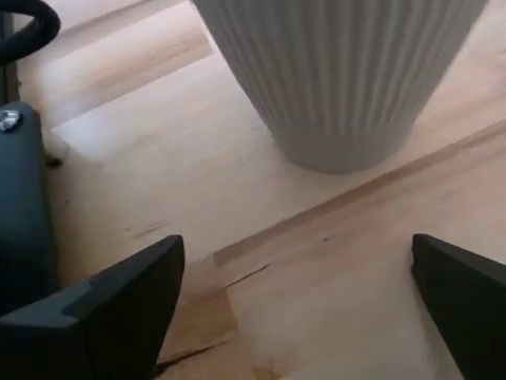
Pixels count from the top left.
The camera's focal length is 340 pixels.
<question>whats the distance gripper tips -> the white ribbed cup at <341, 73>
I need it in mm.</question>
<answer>60 mm</answer>
